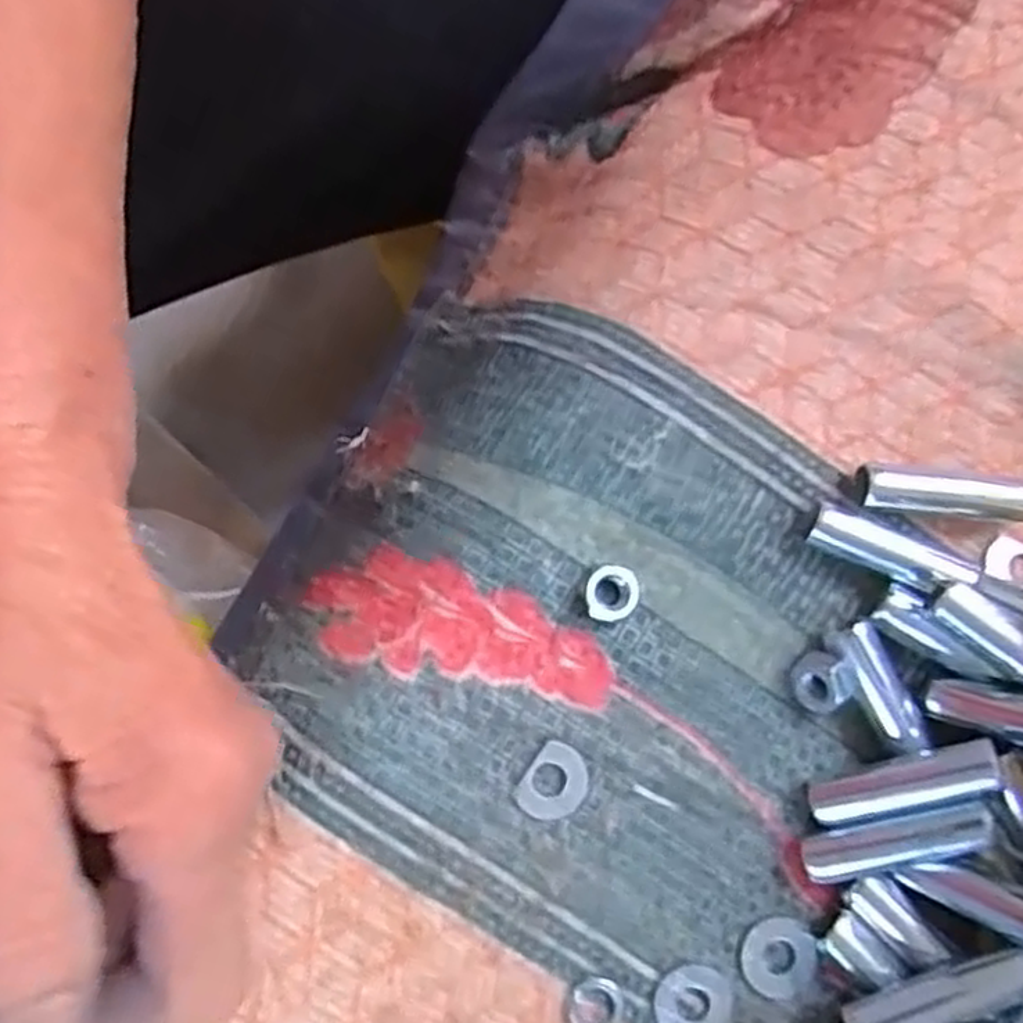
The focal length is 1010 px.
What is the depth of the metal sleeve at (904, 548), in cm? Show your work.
Opposite edges: (814, 517), (975, 583)
True span ~ 4.2 cm
Apparent span = sqrt((975 - 814)**2 + (583 - 517)**2) = 174 px
Distance = focal length * true span / apparent span = 1010 * 4.2 / 174 = 24.4 cm
